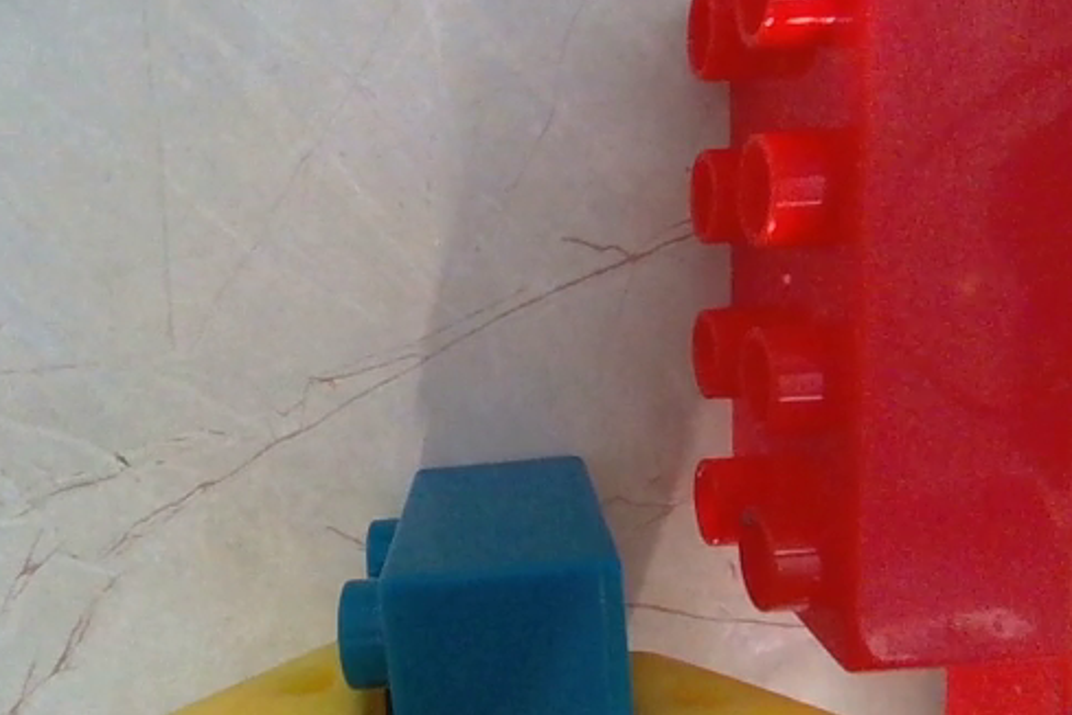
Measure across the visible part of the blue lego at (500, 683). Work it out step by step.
True span ≈ 1.9 cm
Edges: (391, 692), (627, 673)
Span in the image = √((627 - 391)² + (692 - 673)²) = 237 px
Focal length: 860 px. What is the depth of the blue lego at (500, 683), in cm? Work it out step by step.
Distance from the camera = focal length · true span / span in the image = 860 · 1.9 / 237 = 6.9 cm
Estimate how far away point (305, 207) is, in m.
0.092
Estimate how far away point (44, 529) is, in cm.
9.6
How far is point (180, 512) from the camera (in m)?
0.097
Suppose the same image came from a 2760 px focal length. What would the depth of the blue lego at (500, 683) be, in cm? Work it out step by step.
Distance from the camera = focal length · true span / span in the image = 2760 · 1.9 / 237 = 22.1 cm
